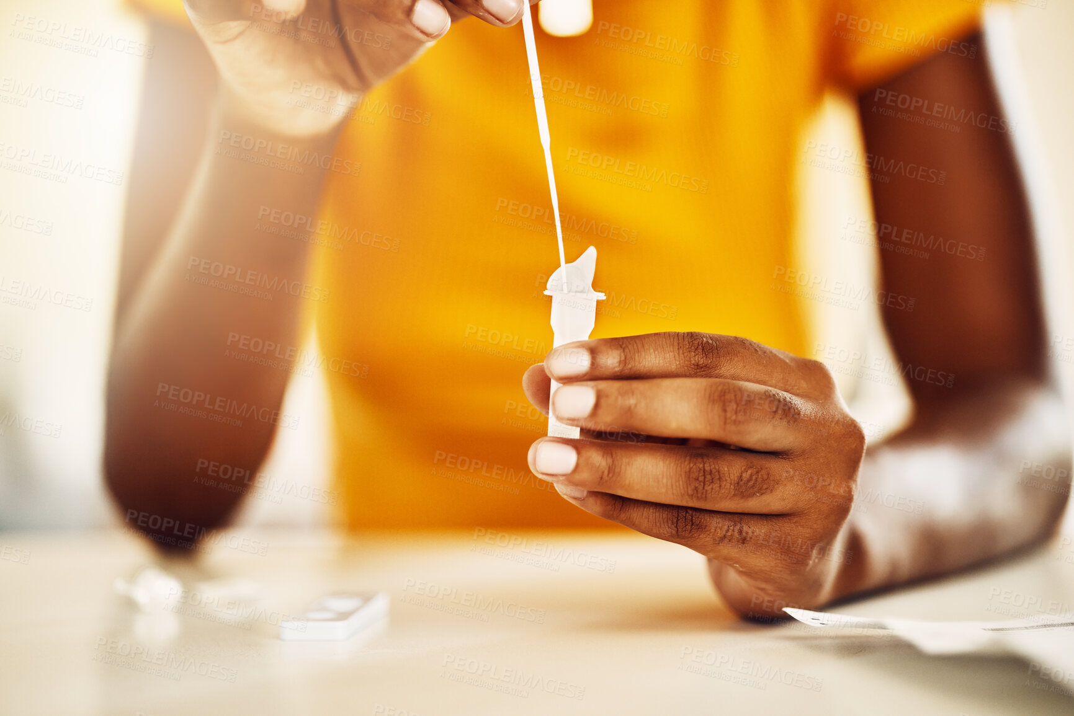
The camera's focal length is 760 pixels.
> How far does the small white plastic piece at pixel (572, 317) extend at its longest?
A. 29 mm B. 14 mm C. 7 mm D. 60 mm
D. 60 mm
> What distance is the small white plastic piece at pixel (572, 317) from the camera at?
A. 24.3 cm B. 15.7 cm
A. 24.3 cm
